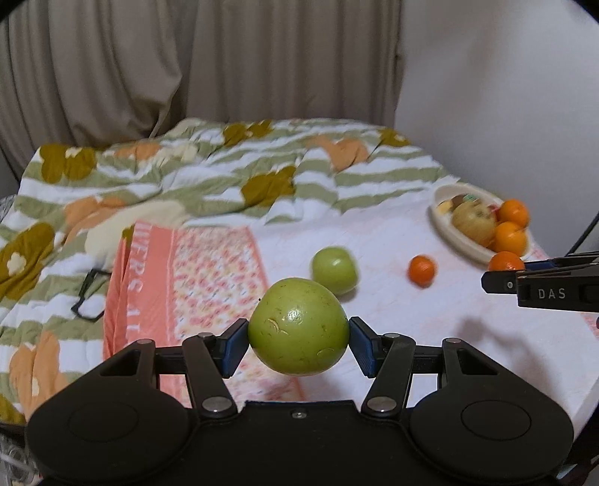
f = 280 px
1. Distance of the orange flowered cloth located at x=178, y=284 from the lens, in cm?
Approximately 30.3cm.
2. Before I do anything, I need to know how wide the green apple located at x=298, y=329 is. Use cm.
My estimate is 4.9cm.
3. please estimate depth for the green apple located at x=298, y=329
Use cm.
Looks like 12.5cm.
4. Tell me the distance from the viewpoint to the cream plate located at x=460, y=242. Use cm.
Roughly 34.1cm from the viewpoint.
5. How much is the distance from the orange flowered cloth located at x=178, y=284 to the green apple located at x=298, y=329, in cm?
They're about 22.6cm apart.
